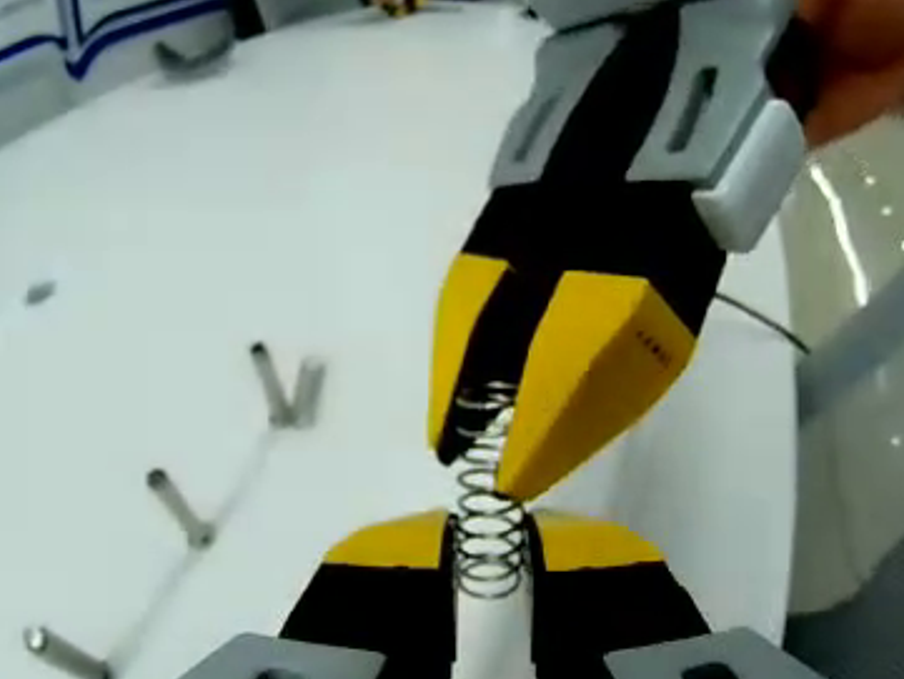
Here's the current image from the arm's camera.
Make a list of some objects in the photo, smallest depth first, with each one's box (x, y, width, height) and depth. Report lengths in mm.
1. silver metal cylinder: [145, 469, 70, 80], 210 mm
2. silver metal cylinder: [250, 341, 45, 87], 282 mm
3. silver metal cylinder: [293, 358, 33, 70], 315 mm

